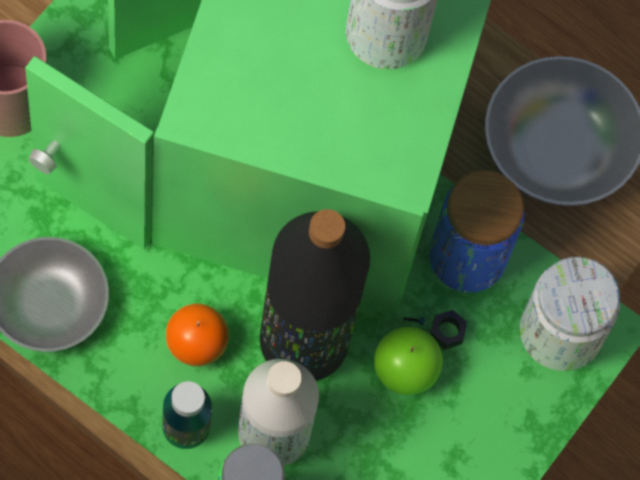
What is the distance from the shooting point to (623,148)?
8.184 ft

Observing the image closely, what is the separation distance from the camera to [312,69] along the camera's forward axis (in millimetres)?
2226

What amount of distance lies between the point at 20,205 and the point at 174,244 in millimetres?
160

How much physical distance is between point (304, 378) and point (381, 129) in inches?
9.44

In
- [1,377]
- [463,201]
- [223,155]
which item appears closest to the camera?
[223,155]

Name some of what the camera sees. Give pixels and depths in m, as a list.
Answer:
- nut (455, 321): 2.428 m

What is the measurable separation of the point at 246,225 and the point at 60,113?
208mm

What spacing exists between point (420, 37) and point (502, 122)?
0.333 m

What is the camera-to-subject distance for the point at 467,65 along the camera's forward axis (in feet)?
7.343

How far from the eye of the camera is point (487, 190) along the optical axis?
2336 millimetres

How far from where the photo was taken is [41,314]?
2.408 meters

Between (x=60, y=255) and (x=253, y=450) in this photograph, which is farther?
(x=60, y=255)

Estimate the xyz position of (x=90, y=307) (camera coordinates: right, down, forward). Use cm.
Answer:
(-22.3, 6.5, 240.7)

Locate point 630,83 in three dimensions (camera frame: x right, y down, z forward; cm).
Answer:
(40.6, -20.5, 324.6)

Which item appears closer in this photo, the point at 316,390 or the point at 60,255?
the point at 316,390

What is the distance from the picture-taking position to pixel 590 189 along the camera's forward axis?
248.4cm

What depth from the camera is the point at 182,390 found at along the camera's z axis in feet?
7.529

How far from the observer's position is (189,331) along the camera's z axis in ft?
7.739
